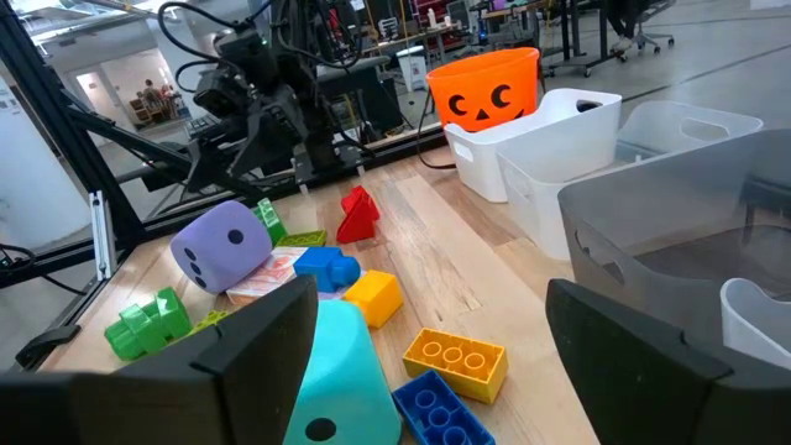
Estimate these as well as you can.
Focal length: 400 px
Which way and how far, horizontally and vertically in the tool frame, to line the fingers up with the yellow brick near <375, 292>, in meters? 0.030 m to the left and 0.119 m down
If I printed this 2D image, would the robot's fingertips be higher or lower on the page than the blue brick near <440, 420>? higher
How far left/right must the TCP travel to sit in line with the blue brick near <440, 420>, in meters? 0.015 m to the right
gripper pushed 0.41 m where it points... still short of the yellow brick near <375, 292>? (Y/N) N
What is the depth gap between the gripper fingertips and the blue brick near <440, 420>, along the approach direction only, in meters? 0.084 m
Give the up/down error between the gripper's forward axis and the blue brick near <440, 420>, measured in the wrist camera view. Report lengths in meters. 0.134 m down
